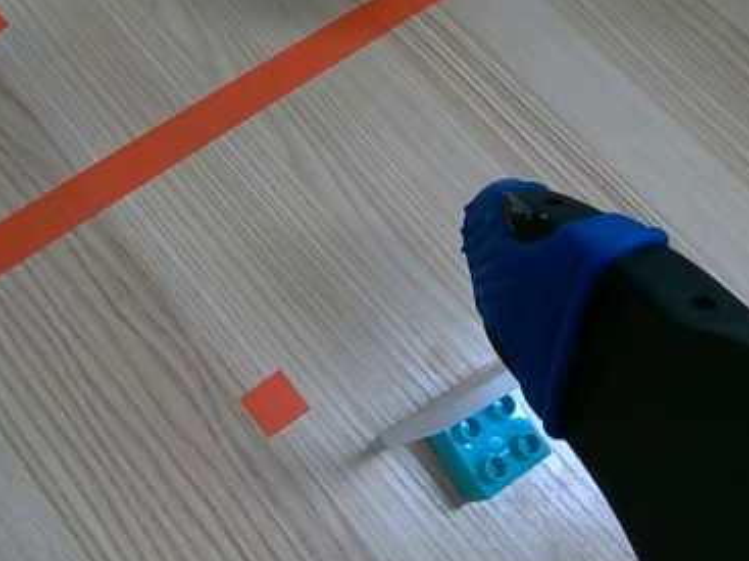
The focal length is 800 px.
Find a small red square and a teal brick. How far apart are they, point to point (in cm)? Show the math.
Small red square: pixel (270, 404), depth ≈ 30.8 cm
Teal brick: pixel (488, 447), depth ≈ 28.9 cm
Offset in the image plane ≈ 8.0 cm
Depth offset = 30.8 − 28.9 = 1.9 cm
Straight-line distance = √(offset in the image plane² + depth offset²) = √(8.0² + 1.9²) = 8.2 cm
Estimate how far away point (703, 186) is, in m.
0.378
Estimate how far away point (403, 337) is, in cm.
32.7
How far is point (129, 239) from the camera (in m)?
0.330
